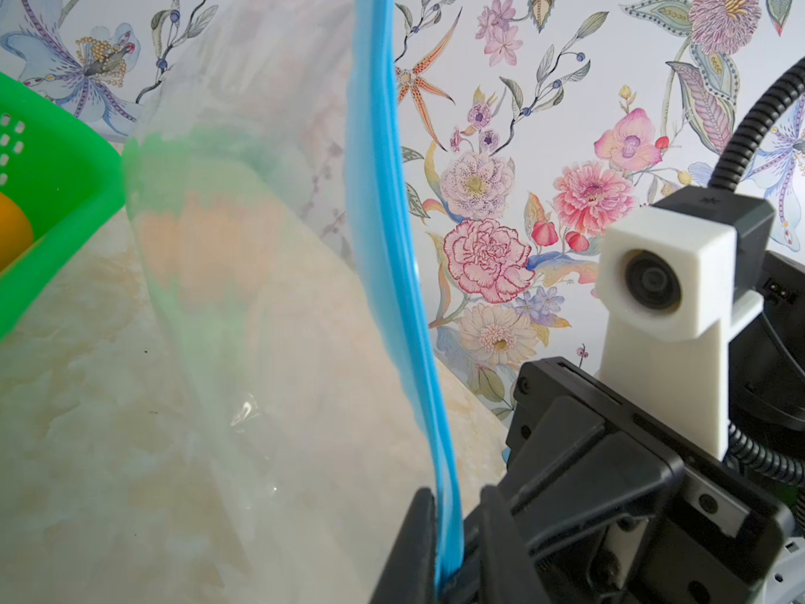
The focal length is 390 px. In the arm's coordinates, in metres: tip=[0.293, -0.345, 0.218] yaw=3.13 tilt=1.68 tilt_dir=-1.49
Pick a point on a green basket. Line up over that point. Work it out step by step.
Green basket: pixel (2, 126)
Spot straight below the gripper: (459, 510)
Gap right in the picture ≈ -0.290 m
Gap up in the picture ≈ 0.204 m
Picture right, in the arm's axes = (cos(yaw), sin(yaw)) = (cos(3.13), sin(3.13)) = (-1.000, 0.012)
Picture up, in the arm's axes = (-sin(yaw), cos(yaw)) = (-0.012, -1.000)
Move = gap right × picture right + gap up × picture up = -0.290 × (-1.000, 0.012) + 0.204 × (-0.012, -1.000) = (0.288, -0.207) m
New position = tip + move = (0.293, -0.345) + (0.288, -0.207) = (0.581, -0.552) m
Distance to move = √(0.288² + (-0.207)²) = 0.355 m
Lined up to begin with (within 0.02 m)? 0.355 ≥ 0.02, so no
